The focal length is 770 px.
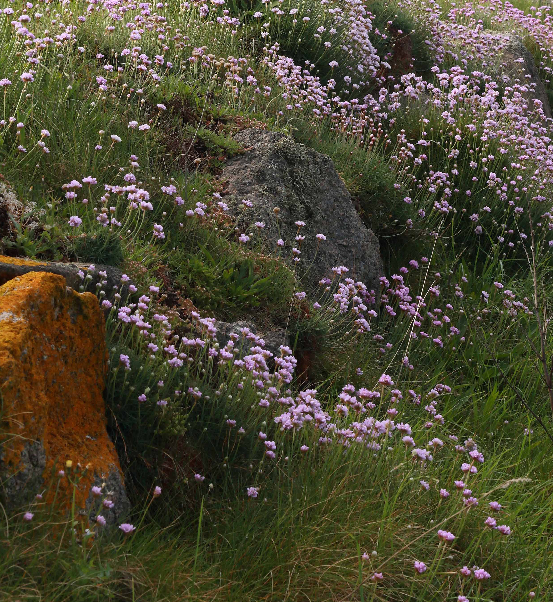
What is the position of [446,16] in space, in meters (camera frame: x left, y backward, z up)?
(-2.23, -9.81, 3.73)

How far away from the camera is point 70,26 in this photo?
4881 mm

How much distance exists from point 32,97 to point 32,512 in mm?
2797

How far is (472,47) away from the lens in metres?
8.66

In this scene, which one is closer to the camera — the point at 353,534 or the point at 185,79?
the point at 353,534

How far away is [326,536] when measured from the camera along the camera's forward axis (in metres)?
2.74

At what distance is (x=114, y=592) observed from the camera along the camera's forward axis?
2198 millimetres

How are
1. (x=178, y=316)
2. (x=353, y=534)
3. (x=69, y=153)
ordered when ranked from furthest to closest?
(x=69, y=153), (x=178, y=316), (x=353, y=534)

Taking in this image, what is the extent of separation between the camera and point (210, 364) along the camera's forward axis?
10.5 feet

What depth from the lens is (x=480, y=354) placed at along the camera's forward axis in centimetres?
500

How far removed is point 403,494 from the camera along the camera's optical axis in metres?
3.01

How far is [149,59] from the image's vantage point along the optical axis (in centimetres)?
506

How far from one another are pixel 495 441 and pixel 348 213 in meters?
1.76

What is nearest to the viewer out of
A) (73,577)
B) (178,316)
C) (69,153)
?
(73,577)

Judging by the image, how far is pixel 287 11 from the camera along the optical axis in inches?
271

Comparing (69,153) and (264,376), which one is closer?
(264,376)

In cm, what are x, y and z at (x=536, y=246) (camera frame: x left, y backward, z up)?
(-219, -636, 46)

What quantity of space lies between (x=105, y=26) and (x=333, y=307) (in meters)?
2.90

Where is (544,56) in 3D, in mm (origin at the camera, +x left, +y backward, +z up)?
(-3570, -9931, 3254)

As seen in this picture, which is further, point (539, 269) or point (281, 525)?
point (539, 269)

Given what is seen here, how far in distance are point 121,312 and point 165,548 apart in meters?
0.93

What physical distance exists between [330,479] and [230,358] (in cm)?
63

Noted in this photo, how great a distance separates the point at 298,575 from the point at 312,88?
4.43m
